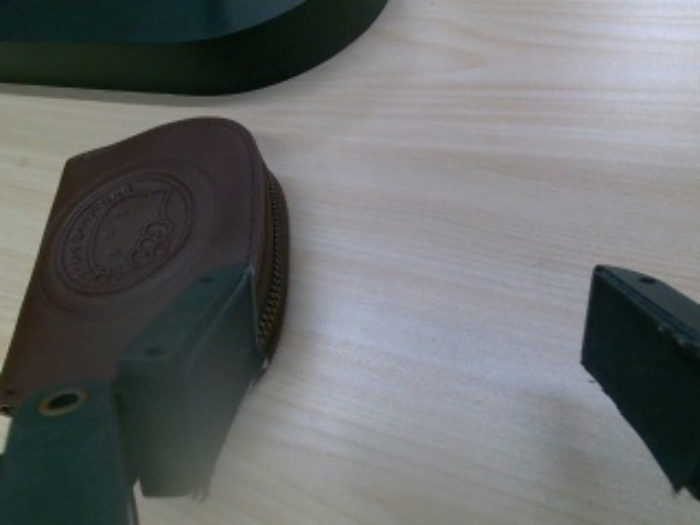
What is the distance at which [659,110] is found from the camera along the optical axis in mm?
164

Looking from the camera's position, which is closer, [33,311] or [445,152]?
[33,311]

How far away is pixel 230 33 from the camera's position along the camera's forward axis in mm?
197

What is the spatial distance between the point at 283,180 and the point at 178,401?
134 mm

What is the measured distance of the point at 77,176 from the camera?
0.599ft

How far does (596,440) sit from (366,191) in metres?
0.111

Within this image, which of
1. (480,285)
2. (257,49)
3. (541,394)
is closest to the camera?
(541,394)

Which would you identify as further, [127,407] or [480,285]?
[480,285]

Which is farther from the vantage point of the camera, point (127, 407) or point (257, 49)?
point (257, 49)

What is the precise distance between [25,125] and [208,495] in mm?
222

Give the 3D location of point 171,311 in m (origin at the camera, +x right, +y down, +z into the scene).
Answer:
(-0.030, 0.008, 0.083)

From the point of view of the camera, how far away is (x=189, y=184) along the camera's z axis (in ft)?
0.540

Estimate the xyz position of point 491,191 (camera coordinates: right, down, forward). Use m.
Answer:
(0.050, -0.025, 0.165)

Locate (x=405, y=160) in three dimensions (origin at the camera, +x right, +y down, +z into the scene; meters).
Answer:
(0.022, -0.039, 0.181)

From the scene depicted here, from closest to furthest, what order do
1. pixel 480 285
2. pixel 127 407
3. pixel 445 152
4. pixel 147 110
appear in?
1. pixel 127 407
2. pixel 480 285
3. pixel 445 152
4. pixel 147 110

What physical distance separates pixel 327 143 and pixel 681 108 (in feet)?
0.433

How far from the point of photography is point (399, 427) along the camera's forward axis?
135mm

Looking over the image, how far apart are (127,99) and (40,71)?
5.5 centimetres

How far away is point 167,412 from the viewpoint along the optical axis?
68mm

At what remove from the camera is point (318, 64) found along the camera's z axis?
0.220 metres

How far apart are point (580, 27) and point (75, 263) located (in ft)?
0.698

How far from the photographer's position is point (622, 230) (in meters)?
0.146

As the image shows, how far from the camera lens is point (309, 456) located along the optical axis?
0.137 meters
